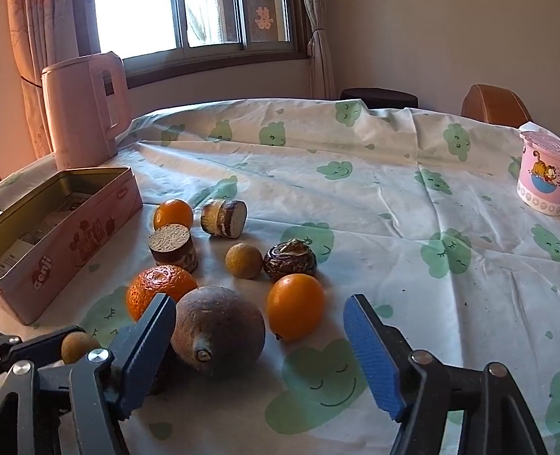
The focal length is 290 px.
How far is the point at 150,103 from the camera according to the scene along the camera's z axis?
121.3 centimetres

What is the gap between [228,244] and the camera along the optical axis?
9.29 inches

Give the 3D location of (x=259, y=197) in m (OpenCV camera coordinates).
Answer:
(-0.022, -0.032, 0.298)

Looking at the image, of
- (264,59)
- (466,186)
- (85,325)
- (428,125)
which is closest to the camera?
(85,325)

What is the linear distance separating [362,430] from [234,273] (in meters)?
0.131

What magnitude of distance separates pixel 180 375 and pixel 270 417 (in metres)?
0.055

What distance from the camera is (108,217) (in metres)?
0.248

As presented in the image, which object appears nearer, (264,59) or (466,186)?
(466,186)

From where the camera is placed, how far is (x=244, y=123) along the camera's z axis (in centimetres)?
44.2

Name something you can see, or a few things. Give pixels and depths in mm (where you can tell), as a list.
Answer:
- mandarin [157, 287]
- tin [77, 236]: 208 mm
- smooth orange [295, 306]: 150 mm
- pink kettle [82, 105]: 388 mm
- pink cup [547, 176]
- large brown-purple fruit [219, 331]: 119 mm

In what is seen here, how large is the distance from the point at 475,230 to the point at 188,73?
4.994ft

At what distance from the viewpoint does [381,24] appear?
1852 mm

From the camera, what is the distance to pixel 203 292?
135 mm

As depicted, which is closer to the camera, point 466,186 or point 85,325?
point 85,325

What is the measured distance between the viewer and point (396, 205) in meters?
0.270

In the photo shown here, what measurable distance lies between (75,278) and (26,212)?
16.4cm

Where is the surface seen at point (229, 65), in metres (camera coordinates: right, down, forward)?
(-0.291, -0.979, 1.516)

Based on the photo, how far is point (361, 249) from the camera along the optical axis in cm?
22.1
